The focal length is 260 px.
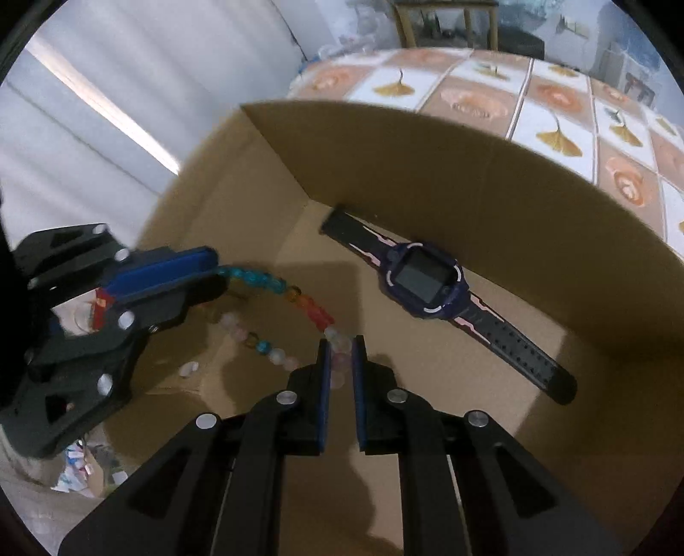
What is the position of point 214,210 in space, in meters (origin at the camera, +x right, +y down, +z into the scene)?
(-0.077, -0.045, 0.145)

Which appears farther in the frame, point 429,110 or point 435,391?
point 429,110

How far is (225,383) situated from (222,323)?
5.2 centimetres

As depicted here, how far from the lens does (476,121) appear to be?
0.20 metres

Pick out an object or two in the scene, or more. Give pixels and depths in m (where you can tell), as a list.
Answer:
- watch (428, 280): 0.158 m
- cardboard box (449, 171): 0.103 m
- bead bracelet (273, 282)

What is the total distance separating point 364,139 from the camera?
0.379 feet

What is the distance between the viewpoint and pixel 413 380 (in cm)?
15.2

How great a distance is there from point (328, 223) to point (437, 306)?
0.338 ft

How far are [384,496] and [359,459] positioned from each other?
0.03 metres

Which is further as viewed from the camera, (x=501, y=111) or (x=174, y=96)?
(x=174, y=96)

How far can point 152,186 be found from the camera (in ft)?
2.87

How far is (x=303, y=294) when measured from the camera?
0.19 meters

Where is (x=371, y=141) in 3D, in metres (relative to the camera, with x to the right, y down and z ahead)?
(0.016, -0.069, 0.115)

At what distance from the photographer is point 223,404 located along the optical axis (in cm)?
19.3

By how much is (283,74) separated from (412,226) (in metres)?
1.51

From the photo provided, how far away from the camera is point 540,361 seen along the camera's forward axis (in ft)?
0.41

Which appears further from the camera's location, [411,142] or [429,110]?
[429,110]

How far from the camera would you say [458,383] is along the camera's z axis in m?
0.14
